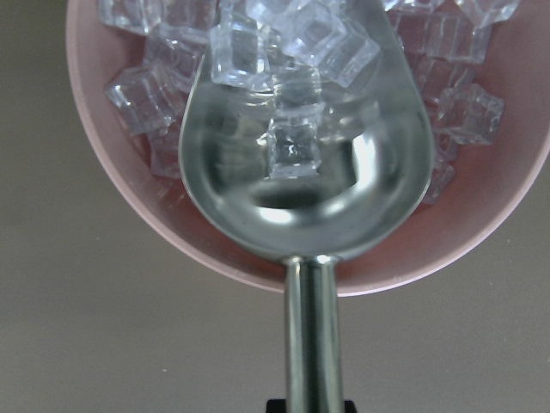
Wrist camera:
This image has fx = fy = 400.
the ice located at (x=143, y=94) real width: 28 millimeters.
distance camera to the scoop: 160 millimeters.
camera-to-ice located at (x=143, y=94) distance: 182 millimeters.
